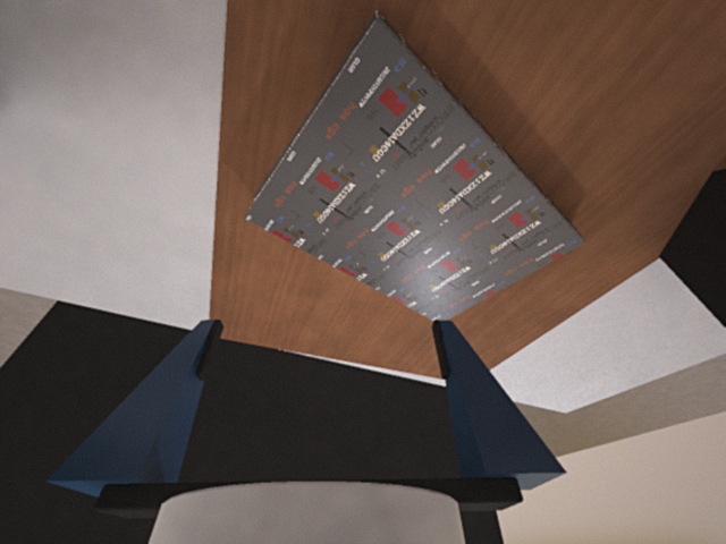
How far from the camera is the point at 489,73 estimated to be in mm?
179

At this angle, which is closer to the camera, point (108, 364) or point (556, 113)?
point (556, 113)

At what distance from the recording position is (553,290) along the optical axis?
32.0 centimetres

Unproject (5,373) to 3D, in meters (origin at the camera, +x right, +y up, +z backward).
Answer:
(-0.529, -0.150, -0.462)

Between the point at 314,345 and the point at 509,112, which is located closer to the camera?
the point at 509,112

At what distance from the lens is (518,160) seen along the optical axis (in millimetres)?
218

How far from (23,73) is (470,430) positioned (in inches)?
11.65

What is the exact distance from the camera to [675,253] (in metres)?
0.27

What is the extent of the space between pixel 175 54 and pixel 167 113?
36 millimetres

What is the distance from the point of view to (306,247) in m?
0.24

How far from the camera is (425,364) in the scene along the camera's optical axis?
0.44 metres

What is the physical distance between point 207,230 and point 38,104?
121 millimetres

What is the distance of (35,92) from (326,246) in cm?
19.8

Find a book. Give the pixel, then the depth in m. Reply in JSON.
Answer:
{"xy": [408, 186], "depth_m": 0.204}

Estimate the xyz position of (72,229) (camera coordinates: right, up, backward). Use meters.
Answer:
(-0.247, 0.036, -0.265)

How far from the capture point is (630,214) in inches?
9.88

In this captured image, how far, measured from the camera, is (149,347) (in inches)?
22.32

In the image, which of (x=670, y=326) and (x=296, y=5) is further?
(x=670, y=326)
